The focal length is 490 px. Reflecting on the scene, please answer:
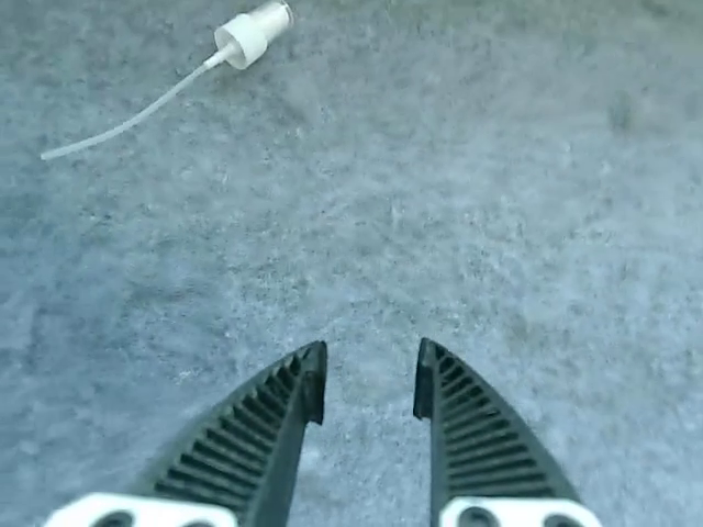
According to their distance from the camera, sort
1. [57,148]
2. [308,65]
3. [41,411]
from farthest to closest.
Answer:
[308,65] > [57,148] > [41,411]

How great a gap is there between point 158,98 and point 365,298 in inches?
5.85

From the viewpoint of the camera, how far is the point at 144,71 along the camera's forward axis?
10.23 inches

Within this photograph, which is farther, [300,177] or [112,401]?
[300,177]

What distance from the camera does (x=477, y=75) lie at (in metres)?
0.282

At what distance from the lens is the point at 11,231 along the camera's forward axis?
0.740ft

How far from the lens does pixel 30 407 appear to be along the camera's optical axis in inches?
8.00

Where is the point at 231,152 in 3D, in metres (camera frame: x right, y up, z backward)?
(-0.067, 0.057, -0.250)

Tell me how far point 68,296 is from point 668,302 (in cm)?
28.3

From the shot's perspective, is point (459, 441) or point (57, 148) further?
point (57, 148)

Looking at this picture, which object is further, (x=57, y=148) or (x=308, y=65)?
(x=308, y=65)

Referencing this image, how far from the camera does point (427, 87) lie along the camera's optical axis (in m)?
0.276

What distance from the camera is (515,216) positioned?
0.834 ft

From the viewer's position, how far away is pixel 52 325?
21.4 centimetres

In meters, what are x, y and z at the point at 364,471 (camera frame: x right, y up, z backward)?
(0.000, -0.087, -0.208)

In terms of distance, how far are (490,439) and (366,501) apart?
0.434 ft

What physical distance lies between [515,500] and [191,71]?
25.8 cm

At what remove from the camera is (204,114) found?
0.255m

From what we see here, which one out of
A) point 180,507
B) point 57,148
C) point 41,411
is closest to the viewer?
point 180,507

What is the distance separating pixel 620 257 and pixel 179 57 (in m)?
0.252

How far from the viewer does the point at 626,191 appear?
0.266m

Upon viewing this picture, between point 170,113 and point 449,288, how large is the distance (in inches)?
6.54

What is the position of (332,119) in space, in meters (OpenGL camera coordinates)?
(-0.017, 0.077, -0.262)
